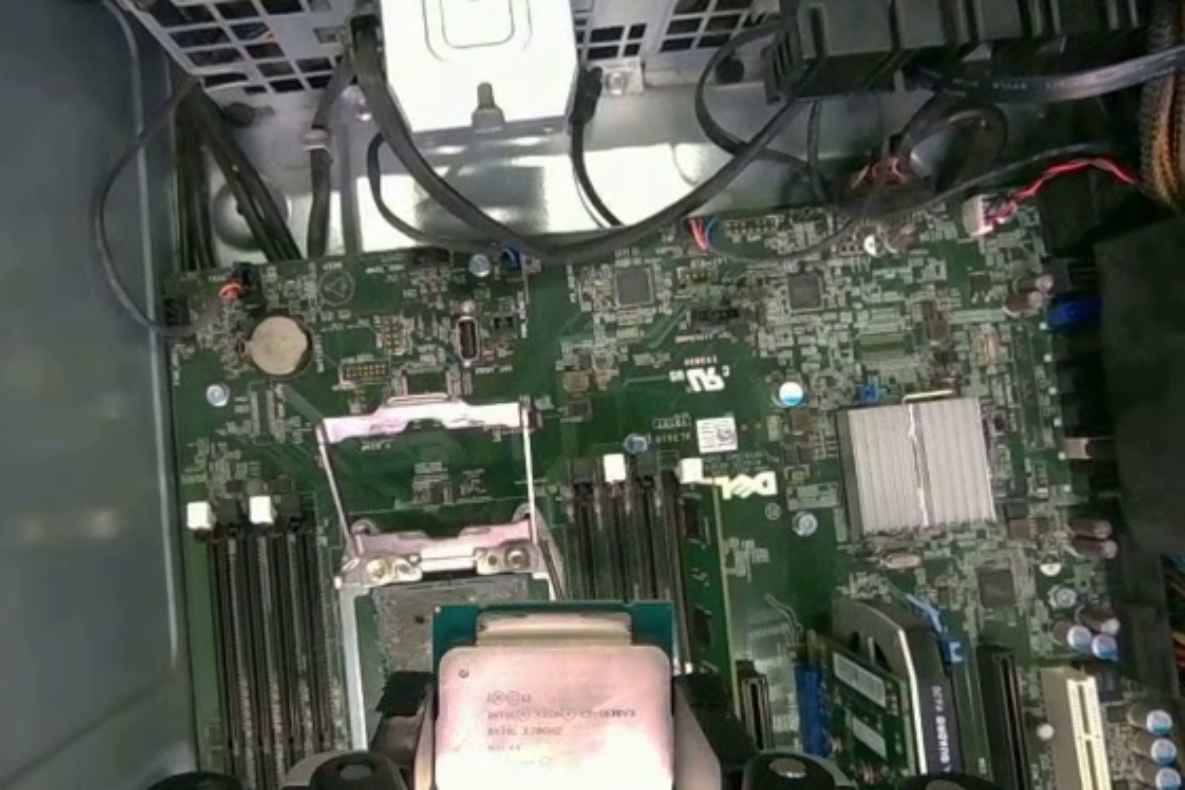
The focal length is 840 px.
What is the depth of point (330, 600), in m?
0.28
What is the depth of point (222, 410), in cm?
28.8
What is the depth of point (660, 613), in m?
0.16
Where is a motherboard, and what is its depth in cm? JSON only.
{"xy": [816, 455], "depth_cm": 28.2}
